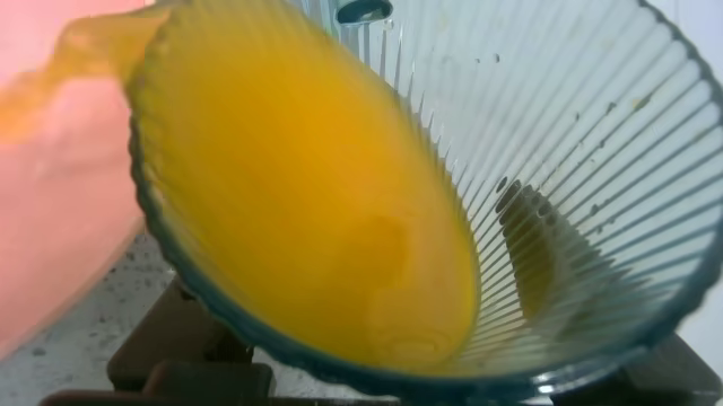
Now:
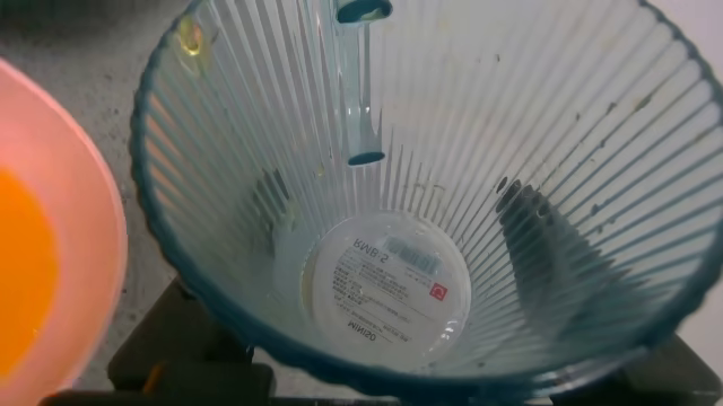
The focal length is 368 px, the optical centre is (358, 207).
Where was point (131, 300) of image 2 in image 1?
[135, 237]
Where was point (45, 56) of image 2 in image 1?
out of view
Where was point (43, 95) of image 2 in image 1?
out of view
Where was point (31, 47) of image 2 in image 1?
out of view
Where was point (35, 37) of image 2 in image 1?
out of view
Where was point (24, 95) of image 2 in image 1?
out of view
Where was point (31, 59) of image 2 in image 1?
out of view
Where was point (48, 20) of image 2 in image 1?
out of view
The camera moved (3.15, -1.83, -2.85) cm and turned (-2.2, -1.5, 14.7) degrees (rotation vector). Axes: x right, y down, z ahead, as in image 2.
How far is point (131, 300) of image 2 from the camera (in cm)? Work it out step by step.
In image 1: (135, 237)
Lens distortion: small
Corrected for the turn = (135, 237) rotated by (2.2, 1.5, -14.7) degrees = (162, 276)
Disparity in x = 162 - 131 = 31 px
Pixels from centre = 162 - 358 = -196 px
Depth = (focal length · move right - pixels from centre · move ahead) / disparity = (368 · 3.15 - (-196) · (-2.85)) / 31 = (1159.2 - 558.6) / 31 = 600.6 / 31 = 19.4 cm
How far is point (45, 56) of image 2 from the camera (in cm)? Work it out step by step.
In image 1: out of view, so can't triangulate
Estimated depth ≈ 20.3 cm
